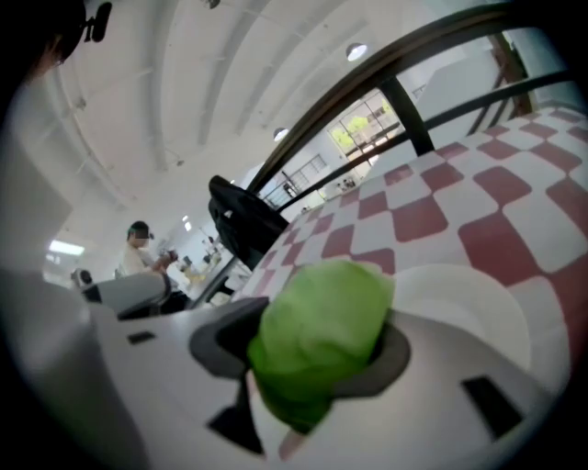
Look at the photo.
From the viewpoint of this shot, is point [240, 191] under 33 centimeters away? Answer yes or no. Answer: No.
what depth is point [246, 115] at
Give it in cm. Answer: ~325.3 centimeters.
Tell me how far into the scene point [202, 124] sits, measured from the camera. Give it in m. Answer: ~2.459 meters.
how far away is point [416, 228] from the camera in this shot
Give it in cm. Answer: ~14.4 centimeters.
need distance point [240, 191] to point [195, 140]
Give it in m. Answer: ~3.926 meters.
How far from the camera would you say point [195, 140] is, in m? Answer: ~2.733 meters.
